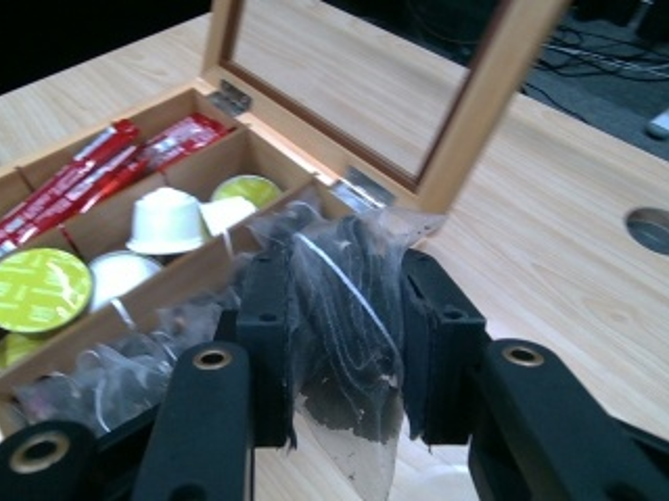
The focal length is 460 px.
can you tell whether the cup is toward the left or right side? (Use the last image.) Left
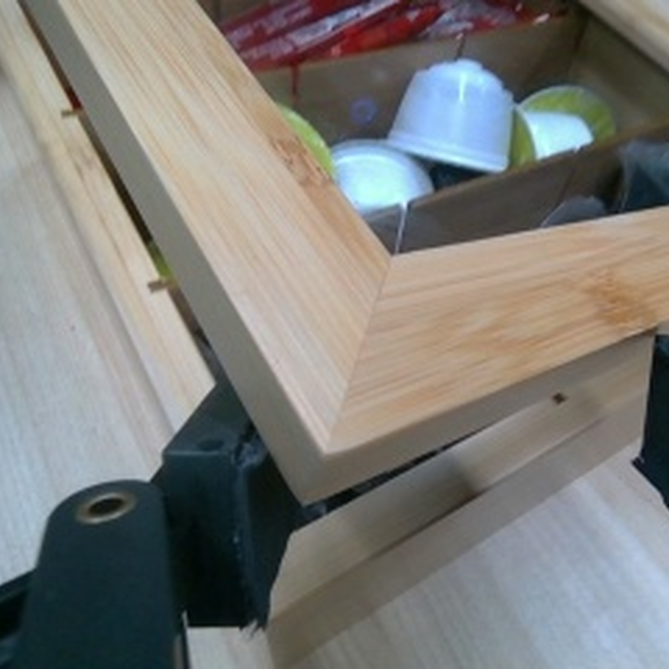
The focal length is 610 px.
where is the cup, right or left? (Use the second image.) Right
